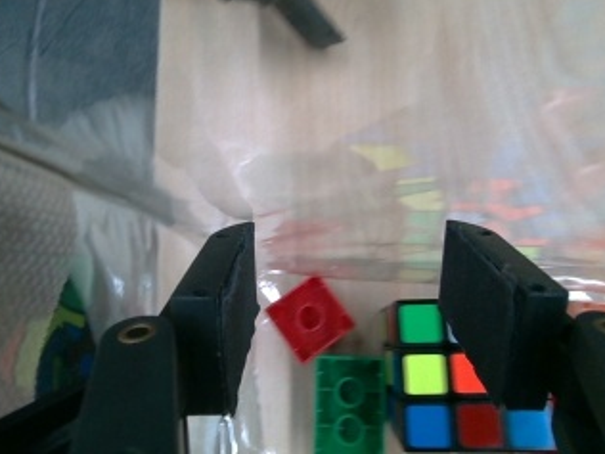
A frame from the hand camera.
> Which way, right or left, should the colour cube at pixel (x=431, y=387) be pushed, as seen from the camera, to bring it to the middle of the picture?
left
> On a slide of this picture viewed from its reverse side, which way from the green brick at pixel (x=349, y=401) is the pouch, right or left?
left
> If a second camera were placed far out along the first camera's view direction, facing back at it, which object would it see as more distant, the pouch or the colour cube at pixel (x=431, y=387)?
the colour cube
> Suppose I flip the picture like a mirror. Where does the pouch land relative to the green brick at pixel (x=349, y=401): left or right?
left
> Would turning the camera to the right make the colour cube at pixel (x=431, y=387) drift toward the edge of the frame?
no
